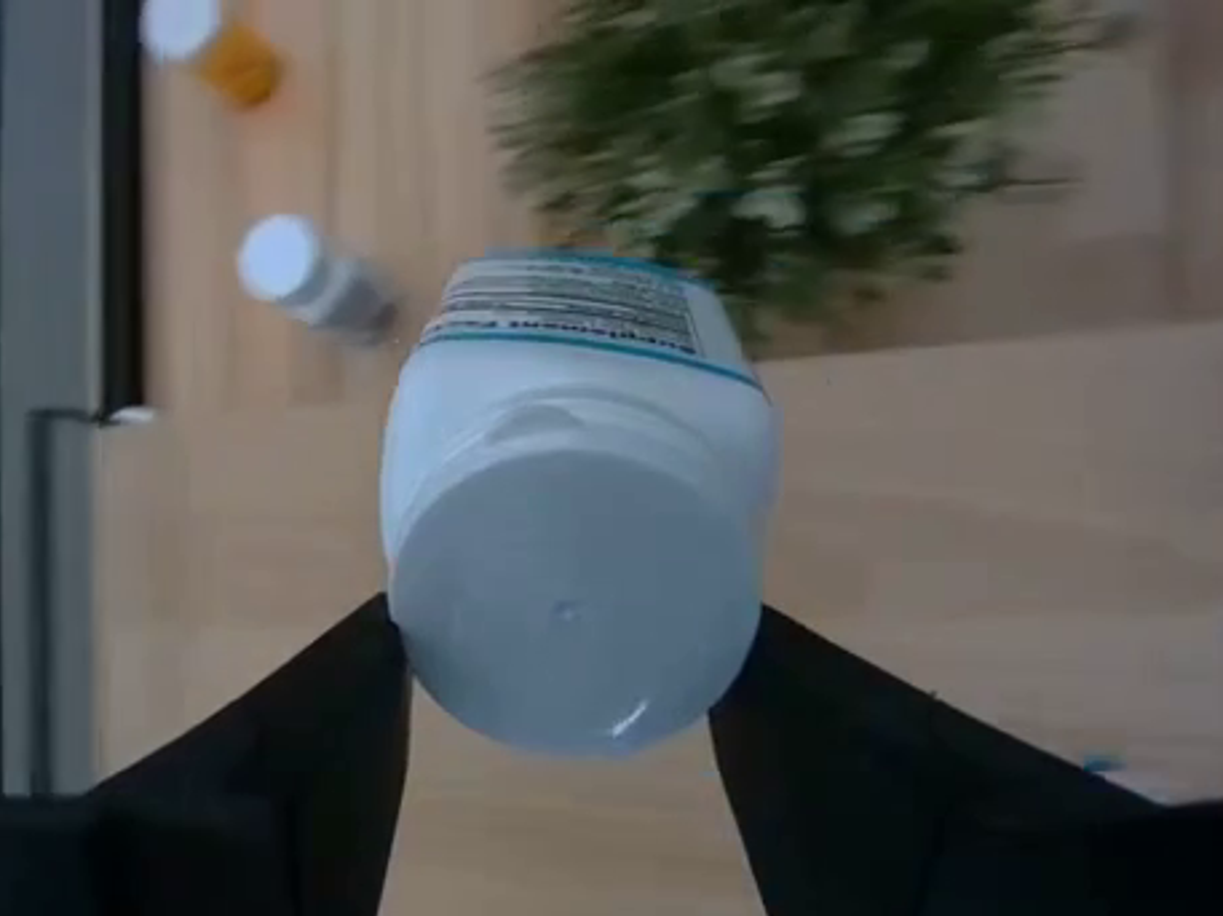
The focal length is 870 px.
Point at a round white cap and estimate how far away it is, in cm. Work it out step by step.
Position in the image: (279, 258)
Edges: (246, 289), (311, 225)
Size in the image = √((311 − 246)² + (289 − 225)²) = 91 px
Actual size ≈ 4.3 cm
Depth = focal length × actual size / size in the image = 870 × 4.3 / 91 = 41.1 cm
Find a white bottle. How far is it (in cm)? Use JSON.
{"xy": [582, 437], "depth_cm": 9.1}
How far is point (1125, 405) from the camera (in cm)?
24.5
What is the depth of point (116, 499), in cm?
34.4
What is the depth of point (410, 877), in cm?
29.8
